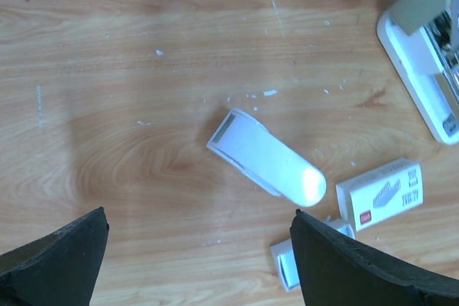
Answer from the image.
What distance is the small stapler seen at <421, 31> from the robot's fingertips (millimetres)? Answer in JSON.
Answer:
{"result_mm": 163}
